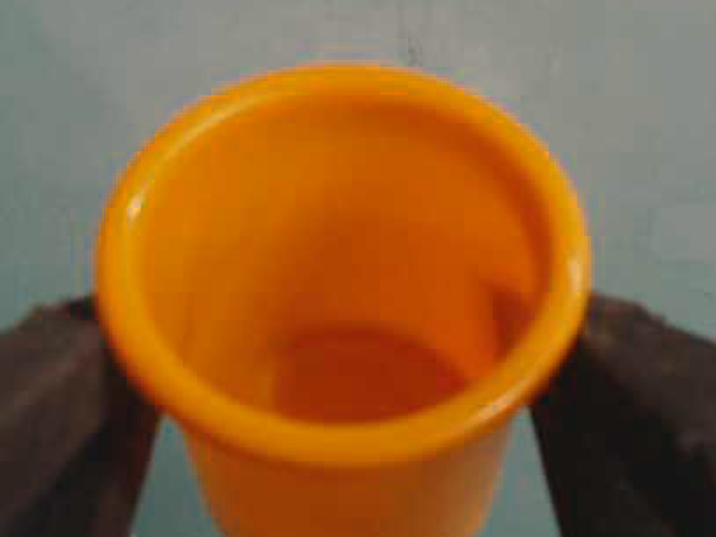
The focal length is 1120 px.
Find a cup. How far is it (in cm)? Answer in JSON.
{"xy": [343, 319], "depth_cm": 16.5}
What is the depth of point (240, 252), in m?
0.15
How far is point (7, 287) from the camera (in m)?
0.29
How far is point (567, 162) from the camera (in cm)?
31.4
